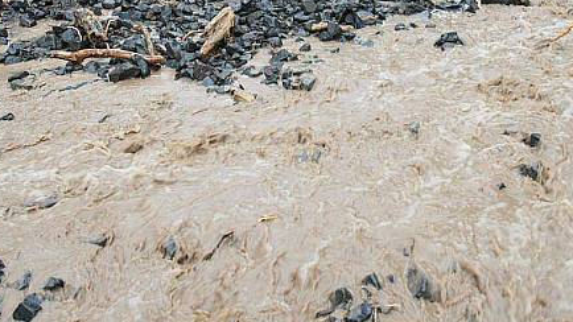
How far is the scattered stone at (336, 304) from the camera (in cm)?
345.5
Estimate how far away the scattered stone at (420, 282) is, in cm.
355.7
